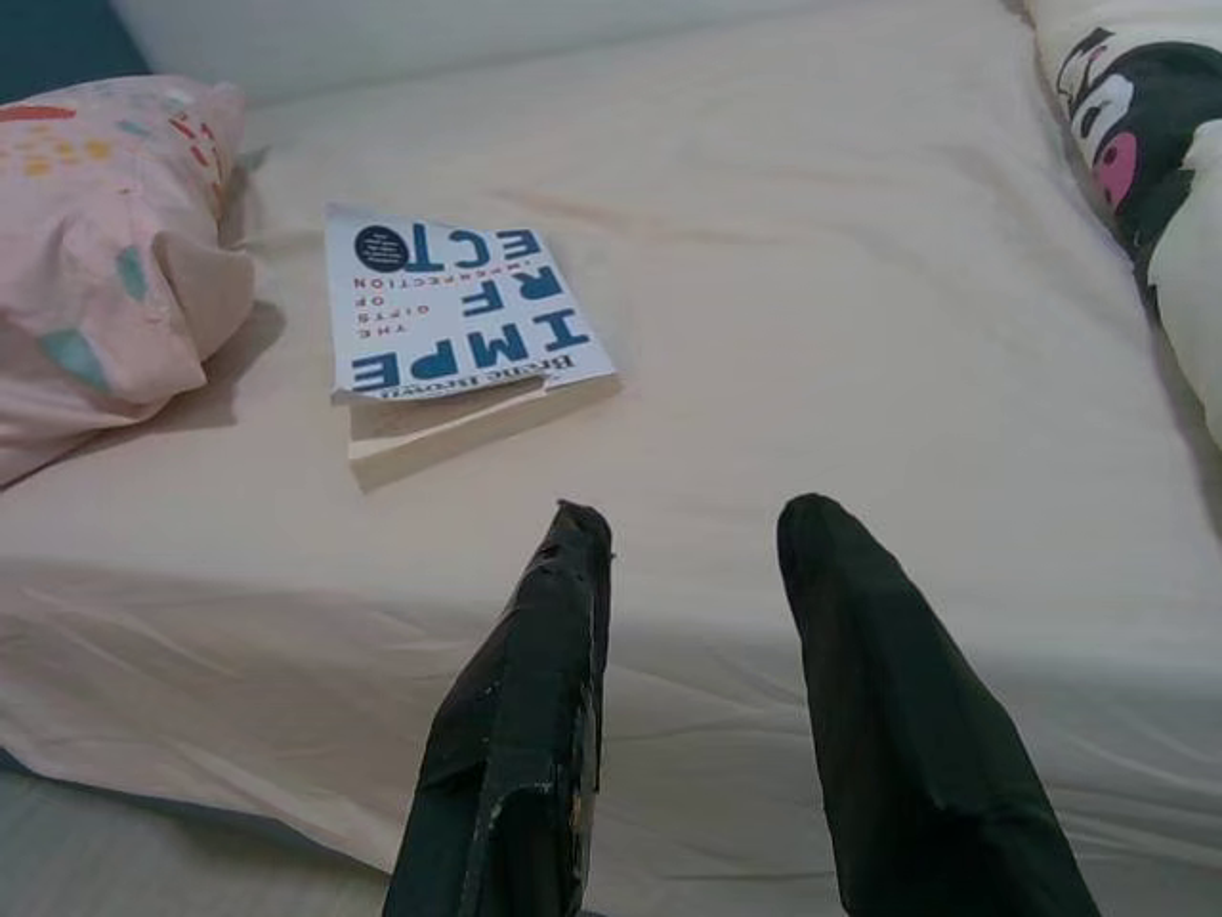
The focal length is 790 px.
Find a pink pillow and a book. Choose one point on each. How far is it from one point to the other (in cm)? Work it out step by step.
Pink pillow: pixel (105, 249), depth ≈ 43.9 cm
Book: pixel (459, 316), depth ≈ 46.1 cm
Gap across the image ≈ 19.8 cm
Depth gap = 46.1 − 43.9 = 2.2 cm
Total distance = √(gap across the image² + depth gap²) = √(19.8² + 2.2²) = 19.9 cm
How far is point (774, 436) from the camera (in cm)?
35.3
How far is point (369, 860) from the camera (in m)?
0.456
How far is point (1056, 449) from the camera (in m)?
0.304
